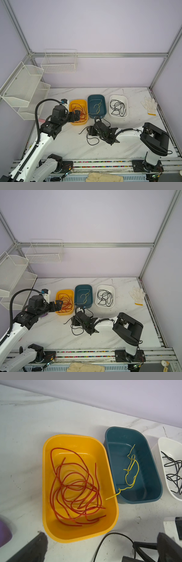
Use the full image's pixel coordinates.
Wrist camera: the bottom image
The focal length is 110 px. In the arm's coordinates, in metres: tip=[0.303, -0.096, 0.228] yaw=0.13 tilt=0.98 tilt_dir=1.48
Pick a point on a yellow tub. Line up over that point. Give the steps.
Yellow tub: pixel (68, 534)
Going straight down, the gripper lands at: (79, 539)
Gap right in the picture ≈ -0.021 m
Gap up in the picture ≈ 0.010 m
Picture right, in the arm's axes = (cos(yaw), sin(yaw)) = (cos(0.13), sin(0.13)) = (0.992, 0.130)
Picture up, in the arm's axes = (-sin(yaw), cos(yaw)) = (-0.130, 0.992)
Move = gap right * picture right + gap up * picture up = -0.021 * (0.992, 0.130) + 0.010 * (-0.130, 0.992) = (-0.022, 0.007) m
Target = tip + move = (0.303, -0.096) + (-0.022, 0.007) = (0.281, -0.089) m
Distance to move = sqrt((-0.022)^2 + 0.007^2) = 0.023 m
Lined up before moving (within 0.02 m)? 0.023 >= 0.02, so no
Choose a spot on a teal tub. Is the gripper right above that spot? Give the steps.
Teal tub: pixel (120, 436)
Going straight down, the gripper lands at: (79, 539)
Gap right in the picture ≈ 0.129 m
Gap up in the picture ≈ 0.323 m
Picture right, in the arm's axes = (cos(yaw), sin(yaw)) = (cos(0.13), sin(0.13)) = (0.992, 0.130)
Picture up, in the arm's axes = (-sin(yaw), cos(yaw)) = (-0.130, 0.992)
Move = gap right * picture right + gap up * picture up = 0.129 * (0.992, 0.130) + 0.323 * (-0.130, 0.992) = (0.086, 0.337) m
Target = tip + move = (0.303, -0.096) + (0.086, 0.337) = (0.389, 0.241) m
Distance to move = sqrt(0.086^2 + 0.337^2) = 0.348 m
Lined up (within 0.02 m)? 0.348 >= 0.02, so no
